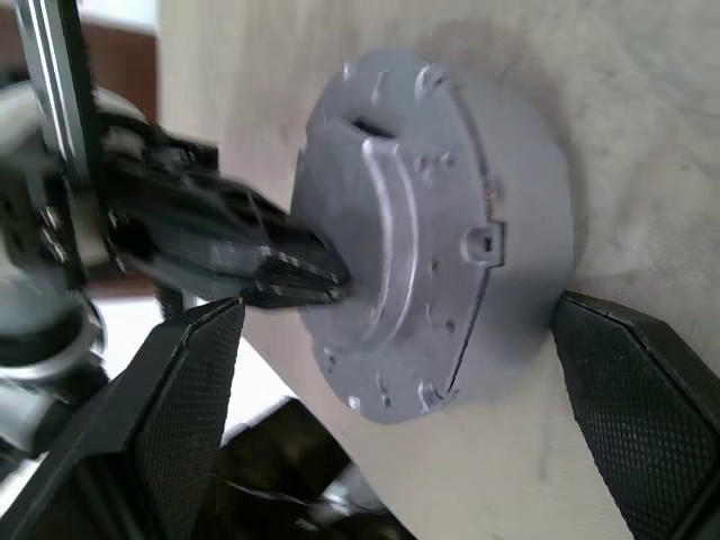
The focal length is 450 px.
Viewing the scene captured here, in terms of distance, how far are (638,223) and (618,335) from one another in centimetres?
2.9

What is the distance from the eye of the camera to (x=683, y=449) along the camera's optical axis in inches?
2.40

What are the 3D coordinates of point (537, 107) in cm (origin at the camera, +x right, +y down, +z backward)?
(4.3, -3.9, -10.3)

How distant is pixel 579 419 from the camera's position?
0.08 metres

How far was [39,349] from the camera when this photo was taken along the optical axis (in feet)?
0.76

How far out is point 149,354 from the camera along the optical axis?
69 mm

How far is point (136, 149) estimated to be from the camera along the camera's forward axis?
0.421ft

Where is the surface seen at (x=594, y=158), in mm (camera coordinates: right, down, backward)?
(52, -24, -94)

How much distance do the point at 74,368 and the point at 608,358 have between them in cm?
26.9

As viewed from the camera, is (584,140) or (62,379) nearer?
(584,140)

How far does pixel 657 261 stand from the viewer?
0.09 meters

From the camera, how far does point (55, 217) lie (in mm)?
112

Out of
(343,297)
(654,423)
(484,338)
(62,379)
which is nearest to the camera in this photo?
(654,423)

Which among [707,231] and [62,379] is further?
[62,379]

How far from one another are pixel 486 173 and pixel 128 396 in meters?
0.07

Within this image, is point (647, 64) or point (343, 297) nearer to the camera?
point (647, 64)

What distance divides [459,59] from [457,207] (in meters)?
0.06

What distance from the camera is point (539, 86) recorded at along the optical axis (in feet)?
0.34

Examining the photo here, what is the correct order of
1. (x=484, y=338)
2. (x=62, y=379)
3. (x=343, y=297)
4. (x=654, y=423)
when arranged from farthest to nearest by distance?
(x=62, y=379) > (x=343, y=297) > (x=484, y=338) > (x=654, y=423)

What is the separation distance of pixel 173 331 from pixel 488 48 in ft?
0.33

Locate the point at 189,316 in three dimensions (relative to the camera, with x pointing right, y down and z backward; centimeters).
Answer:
(-3.0, 0.8, -8.3)

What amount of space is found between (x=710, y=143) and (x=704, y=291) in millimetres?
27

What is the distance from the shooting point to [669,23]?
0.08m
